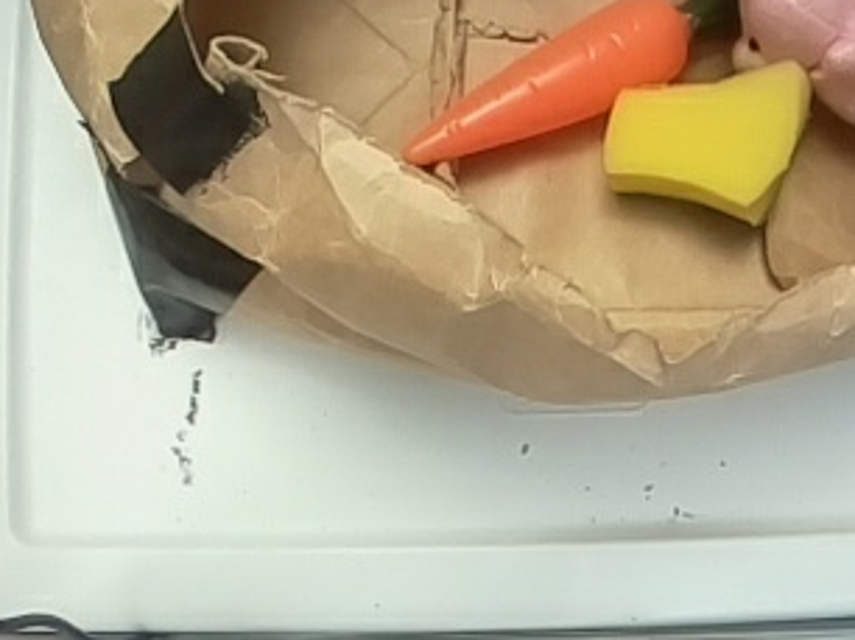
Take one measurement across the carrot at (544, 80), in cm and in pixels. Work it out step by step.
Physical span ≈ 2.4 cm
Opposite edges: (530, 54), (568, 126)
Span in the image = sqrt((568 - 530)^2 + (126 - 54)^2) = 81 px
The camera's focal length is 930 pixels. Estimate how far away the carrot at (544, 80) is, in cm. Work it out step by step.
Distance from the camera = focal length * physical span / span in the image = 930 * 2.4 / 81 = 27.6 cm
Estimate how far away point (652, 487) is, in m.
0.290
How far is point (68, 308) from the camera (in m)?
0.302
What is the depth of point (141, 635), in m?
0.292
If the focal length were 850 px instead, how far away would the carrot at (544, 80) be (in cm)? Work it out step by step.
Distance from the camera = focal length * physical span / span in the image = 850 * 2.4 / 81 = 25.2 cm
